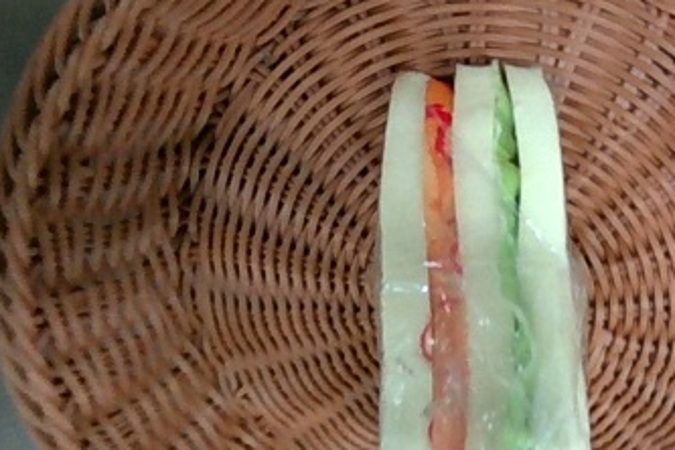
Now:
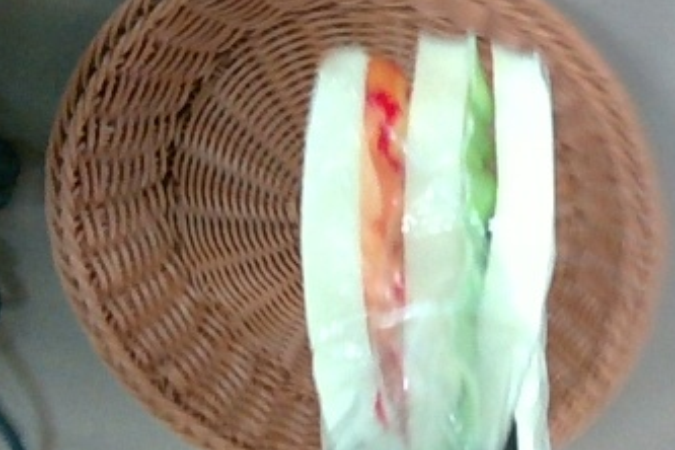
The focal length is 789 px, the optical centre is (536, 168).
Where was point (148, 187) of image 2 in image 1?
[151, 252]
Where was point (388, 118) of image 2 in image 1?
moved
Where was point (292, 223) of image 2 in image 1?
[371, 305]
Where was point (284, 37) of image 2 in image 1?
[363, 20]
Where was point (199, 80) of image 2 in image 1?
[228, 87]
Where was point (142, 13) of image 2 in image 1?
out of view
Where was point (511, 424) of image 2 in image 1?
moved
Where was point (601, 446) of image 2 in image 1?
out of view
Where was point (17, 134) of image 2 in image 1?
out of view
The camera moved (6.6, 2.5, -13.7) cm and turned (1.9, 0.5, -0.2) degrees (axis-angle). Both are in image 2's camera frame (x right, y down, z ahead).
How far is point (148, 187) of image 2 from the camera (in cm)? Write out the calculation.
Same point in image 1: (151, 252)
Lens distortion: small
With the camera's turn undone = (151, 252) rotated by (-1.9, -0.5, 0.2) degrees = (141, 278)
Shift in y = 278 - 187 = 91 px
Pixels from centre = 278 - 168 = 110 px
Depth = (focal length × move down - pixels from centre × move ahead) / shift = (789 × 2.5 - 110 × (-13.7)) / 91 = (1972.5 - (-1507)) / 91 = 3479.5 / 91 = 38.2 cm
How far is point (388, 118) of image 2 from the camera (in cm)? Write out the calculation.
Same point in image 1: it moved, so can't triangulate
Depth ≈ 14.5 cm
